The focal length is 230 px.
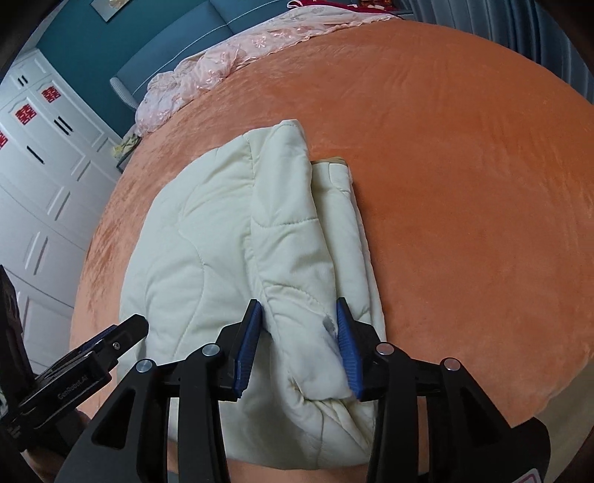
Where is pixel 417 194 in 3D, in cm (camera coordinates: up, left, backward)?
(5.3, -11.3, -19.4)

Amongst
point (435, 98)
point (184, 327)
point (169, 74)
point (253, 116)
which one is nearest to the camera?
point (184, 327)

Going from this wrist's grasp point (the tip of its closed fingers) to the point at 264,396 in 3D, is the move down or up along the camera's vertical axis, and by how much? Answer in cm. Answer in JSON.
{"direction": "down", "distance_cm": 3.8}

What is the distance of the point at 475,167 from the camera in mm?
177

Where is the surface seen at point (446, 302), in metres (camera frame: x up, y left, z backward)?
(-0.039, -0.108, -0.141)

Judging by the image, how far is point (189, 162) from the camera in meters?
0.470

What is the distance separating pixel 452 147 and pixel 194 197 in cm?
27.7

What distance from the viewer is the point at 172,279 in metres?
0.147

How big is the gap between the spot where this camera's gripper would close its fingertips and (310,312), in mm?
25

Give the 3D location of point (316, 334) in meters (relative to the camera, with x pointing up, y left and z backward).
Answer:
(-0.038, -0.008, -0.100)

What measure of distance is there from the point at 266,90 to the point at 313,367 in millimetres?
648

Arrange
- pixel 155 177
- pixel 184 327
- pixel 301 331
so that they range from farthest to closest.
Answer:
pixel 155 177, pixel 184 327, pixel 301 331

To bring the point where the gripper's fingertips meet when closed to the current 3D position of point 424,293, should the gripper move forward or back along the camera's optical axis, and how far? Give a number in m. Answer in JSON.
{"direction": "forward", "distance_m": 0.023}

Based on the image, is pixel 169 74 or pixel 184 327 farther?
pixel 169 74

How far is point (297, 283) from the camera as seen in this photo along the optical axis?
0.373 feet

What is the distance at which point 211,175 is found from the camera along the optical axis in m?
0.189

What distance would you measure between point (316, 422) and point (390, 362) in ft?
0.163

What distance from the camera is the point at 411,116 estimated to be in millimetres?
251

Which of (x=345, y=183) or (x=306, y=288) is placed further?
(x=345, y=183)

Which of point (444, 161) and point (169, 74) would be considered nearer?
point (444, 161)

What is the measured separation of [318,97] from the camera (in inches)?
14.67

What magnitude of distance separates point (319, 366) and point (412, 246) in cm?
12.8

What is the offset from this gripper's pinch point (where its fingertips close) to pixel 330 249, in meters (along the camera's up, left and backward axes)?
(0.037, -0.018, -0.004)

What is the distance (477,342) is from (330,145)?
274 mm

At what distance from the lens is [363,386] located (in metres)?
0.062

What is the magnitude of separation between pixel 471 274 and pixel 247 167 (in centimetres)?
19.8

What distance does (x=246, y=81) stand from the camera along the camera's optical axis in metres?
0.677
